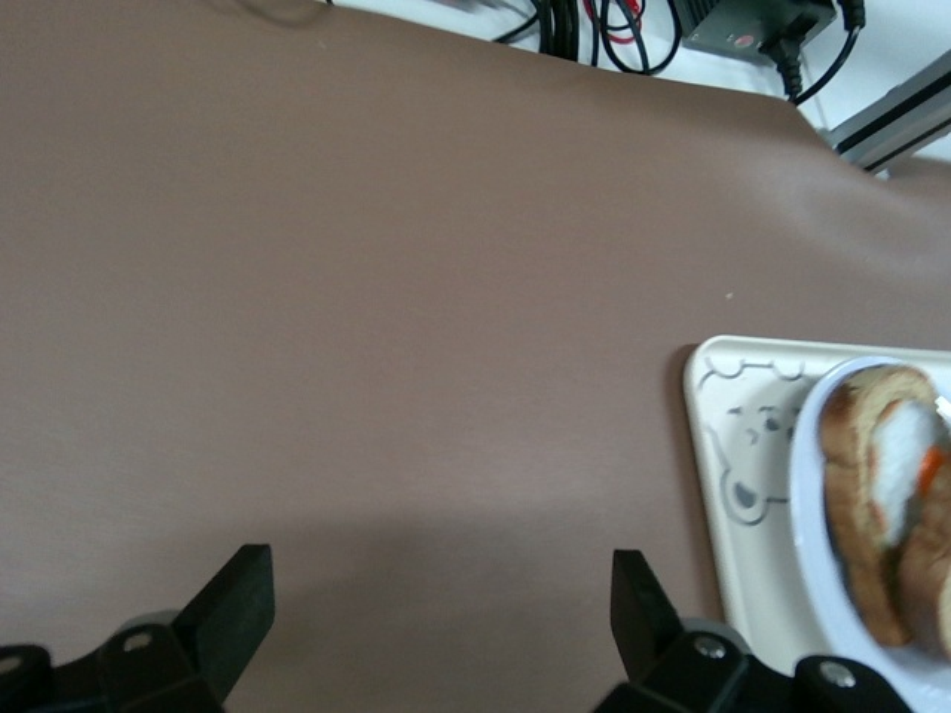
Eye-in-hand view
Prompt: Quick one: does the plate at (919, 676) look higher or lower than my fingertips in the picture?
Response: In the picture, the plate at (919, 676) appears lower than the fingertips.

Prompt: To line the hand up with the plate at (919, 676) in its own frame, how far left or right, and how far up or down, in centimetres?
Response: To center the plate at (919, 676) on the tool axis, the gripper moves 26.6 centimetres to the right and 13.5 centimetres down.

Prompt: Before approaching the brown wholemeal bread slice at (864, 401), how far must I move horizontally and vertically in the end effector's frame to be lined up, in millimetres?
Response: To line the gripper up with the brown wholemeal bread slice at (864, 401) in its own frame, it should move 230 millimetres to the right and 26 millimetres up.

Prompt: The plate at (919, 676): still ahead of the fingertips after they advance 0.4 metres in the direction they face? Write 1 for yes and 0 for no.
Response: 0

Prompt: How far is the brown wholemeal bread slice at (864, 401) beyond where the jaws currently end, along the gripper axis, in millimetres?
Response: Estimated 166 millimetres.

